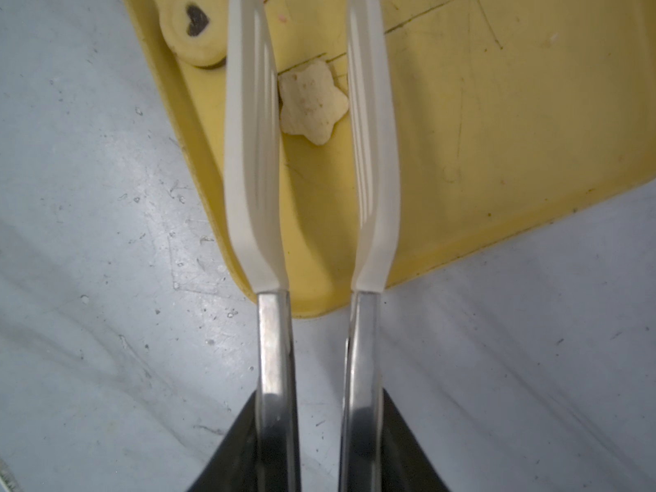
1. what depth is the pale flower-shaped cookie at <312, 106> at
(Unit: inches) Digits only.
4.7
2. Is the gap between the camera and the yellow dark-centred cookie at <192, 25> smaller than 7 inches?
yes
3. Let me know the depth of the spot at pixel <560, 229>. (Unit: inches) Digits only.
5.7
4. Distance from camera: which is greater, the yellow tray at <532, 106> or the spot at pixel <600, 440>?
spot at pixel <600, 440>
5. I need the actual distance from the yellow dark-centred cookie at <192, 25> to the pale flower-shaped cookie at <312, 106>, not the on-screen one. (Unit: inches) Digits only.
2.2
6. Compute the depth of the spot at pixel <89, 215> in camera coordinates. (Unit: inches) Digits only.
4.8
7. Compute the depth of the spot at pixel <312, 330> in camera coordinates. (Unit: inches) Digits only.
5.4
